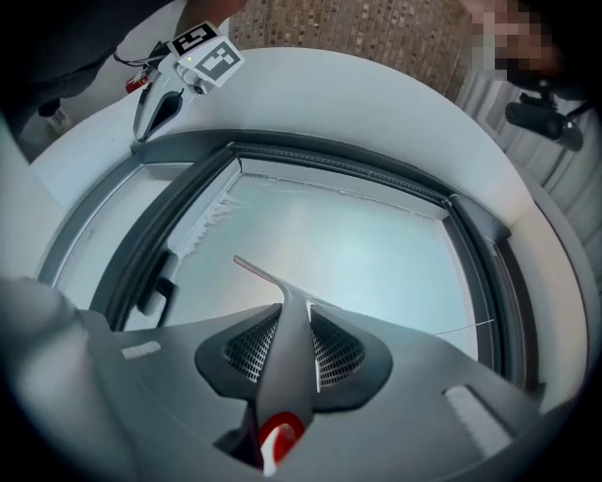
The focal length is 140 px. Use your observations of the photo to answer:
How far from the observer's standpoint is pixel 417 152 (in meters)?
0.342

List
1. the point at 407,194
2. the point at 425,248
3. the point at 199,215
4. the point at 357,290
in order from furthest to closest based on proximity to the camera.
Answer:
1. the point at 407,194
2. the point at 425,248
3. the point at 199,215
4. the point at 357,290

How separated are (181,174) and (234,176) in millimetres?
152

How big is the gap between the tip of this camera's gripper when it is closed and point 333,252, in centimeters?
20.0

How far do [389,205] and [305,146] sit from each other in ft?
1.057

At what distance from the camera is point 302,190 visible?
0.397 m

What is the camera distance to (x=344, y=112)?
31.8cm

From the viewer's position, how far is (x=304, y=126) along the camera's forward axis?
0.371 meters

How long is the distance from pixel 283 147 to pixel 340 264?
35.3 centimetres

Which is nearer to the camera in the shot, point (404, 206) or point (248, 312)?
point (248, 312)

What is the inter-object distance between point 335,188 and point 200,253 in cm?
38.9

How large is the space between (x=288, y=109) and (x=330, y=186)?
0.268 meters

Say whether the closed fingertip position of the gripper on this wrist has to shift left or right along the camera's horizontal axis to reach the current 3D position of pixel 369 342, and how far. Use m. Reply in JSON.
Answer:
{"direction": "right", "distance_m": 0.042}

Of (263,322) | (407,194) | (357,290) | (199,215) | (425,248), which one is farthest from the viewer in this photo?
(407,194)

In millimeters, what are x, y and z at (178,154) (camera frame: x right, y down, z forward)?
(-514, -348, 446)

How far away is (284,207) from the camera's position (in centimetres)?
34.9

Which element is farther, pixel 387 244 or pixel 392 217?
pixel 392 217

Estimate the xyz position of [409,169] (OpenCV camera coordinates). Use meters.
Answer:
(0.346, -0.208, 0.355)

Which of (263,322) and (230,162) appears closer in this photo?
(263,322)

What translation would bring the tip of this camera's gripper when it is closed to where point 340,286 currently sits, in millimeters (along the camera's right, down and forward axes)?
(84, 40, 143)

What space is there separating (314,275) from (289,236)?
0.319ft

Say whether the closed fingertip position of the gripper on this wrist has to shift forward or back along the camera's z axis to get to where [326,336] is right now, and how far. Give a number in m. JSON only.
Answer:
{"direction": "back", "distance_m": 0.023}

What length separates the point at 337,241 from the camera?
0.307 metres

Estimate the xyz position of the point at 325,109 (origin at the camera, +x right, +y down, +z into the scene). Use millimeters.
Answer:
(76, -361, 322)

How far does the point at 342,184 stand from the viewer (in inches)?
15.58

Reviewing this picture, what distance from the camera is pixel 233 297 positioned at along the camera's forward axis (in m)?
0.218

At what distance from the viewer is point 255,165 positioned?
15.66 inches
